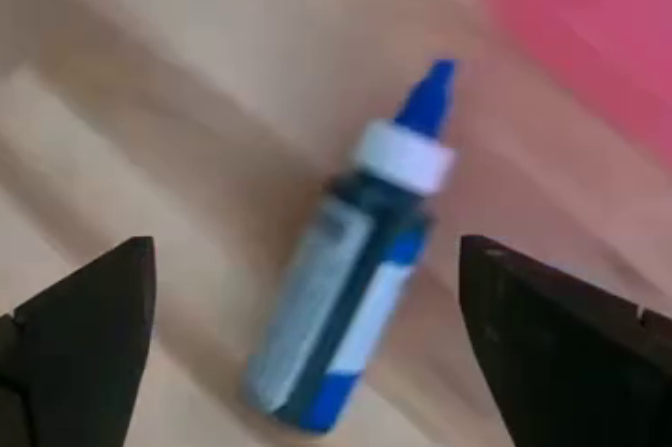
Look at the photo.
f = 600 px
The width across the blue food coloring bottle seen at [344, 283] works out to 3.4 cm.
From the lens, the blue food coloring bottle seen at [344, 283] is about 17.5 cm away.
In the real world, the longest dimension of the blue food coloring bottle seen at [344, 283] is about 12.1 cm.
